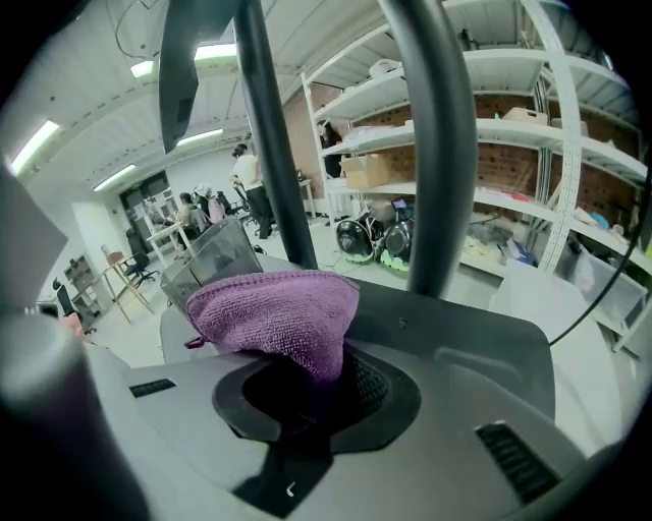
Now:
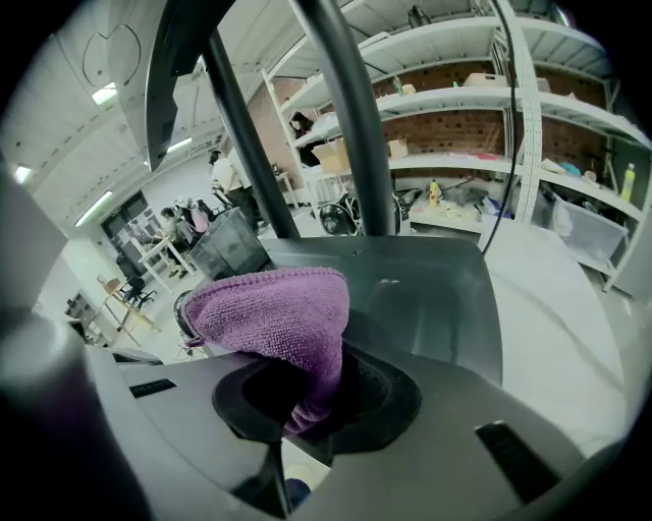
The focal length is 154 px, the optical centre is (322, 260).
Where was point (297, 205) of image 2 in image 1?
[315, 214]
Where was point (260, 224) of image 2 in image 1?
[273, 227]
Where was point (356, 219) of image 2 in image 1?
[373, 240]
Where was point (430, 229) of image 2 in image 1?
hidden
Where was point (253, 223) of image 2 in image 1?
[266, 225]
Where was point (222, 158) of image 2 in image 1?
[248, 154]
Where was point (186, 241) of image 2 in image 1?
[198, 229]
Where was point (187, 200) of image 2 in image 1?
[207, 190]
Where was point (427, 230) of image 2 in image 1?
hidden
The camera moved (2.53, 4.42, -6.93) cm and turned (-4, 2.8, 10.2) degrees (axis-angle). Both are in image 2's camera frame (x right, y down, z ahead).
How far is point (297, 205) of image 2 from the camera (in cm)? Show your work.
In image 1: (315, 214)
Lens distortion: small
With the camera's turn undone = (315, 214) rotated by (4, -2.8, -10.2) degrees = (298, 205)
Parallax in x = 298 - 297 = 1 px, too small to triangulate
Depth ≈ 317.1 cm
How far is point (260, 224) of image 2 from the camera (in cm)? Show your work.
In image 1: (273, 227)
Lens distortion: small
With the camera's turn undone = (273, 227) rotated by (4, -2.8, -10.2) degrees = (257, 225)
Parallax in x = 257 - 260 = -3 px, too small to triangulate
Depth ≈ 289.4 cm
